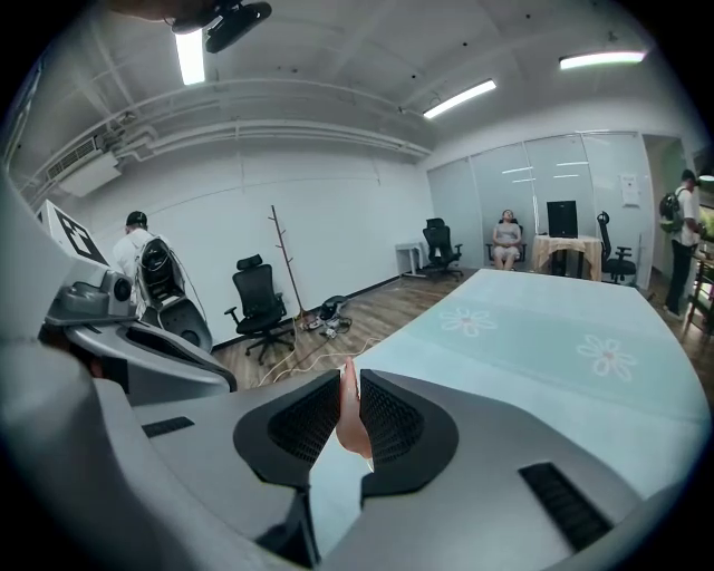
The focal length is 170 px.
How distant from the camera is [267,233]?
2051mm

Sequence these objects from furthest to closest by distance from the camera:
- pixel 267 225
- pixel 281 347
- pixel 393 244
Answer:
pixel 393 244, pixel 267 225, pixel 281 347

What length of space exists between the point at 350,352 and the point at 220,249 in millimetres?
2012

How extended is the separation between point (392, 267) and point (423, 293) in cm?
101.2

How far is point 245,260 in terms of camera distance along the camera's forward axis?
5.957 feet

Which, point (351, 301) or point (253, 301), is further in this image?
point (351, 301)

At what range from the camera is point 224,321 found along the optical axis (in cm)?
189.1

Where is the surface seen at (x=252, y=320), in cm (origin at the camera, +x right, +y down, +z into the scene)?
(-107.1, 37.4, 157.7)

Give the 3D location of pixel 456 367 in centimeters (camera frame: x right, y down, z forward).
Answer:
(19.5, 15.9, 27.6)

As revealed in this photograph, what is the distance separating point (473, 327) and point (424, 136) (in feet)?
14.42

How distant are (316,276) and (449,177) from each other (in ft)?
10.74

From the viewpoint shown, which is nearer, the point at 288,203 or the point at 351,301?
the point at 288,203

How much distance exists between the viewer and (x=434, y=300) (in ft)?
6.96

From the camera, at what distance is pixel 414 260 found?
318.0 centimetres

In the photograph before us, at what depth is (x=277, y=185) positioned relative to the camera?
2.01m

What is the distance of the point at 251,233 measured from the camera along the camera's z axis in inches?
76.74

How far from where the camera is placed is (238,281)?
1738 millimetres

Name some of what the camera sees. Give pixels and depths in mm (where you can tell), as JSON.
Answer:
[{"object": "pinkish shrimp", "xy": [350, 423]}, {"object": "coat stand", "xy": [287, 260], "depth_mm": 2086}]
